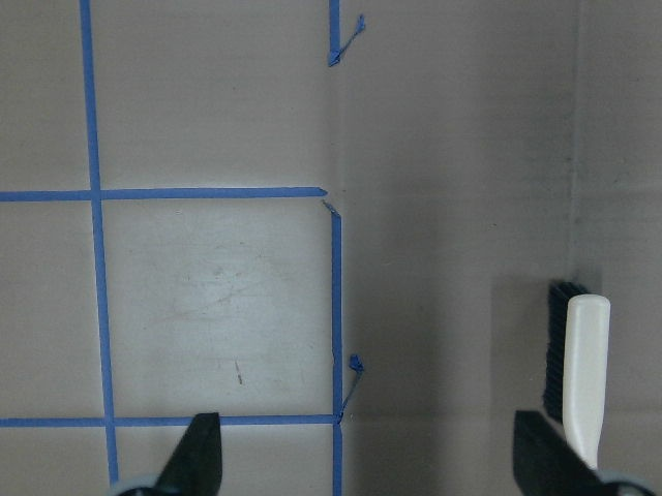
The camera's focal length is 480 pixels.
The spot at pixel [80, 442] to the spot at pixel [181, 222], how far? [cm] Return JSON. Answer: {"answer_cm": 25.9}
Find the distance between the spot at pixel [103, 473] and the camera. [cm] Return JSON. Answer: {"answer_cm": 50.9}
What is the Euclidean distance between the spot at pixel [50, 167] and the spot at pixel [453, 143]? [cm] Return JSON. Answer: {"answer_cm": 40.1}
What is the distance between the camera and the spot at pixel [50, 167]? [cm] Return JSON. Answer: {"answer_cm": 47.6}
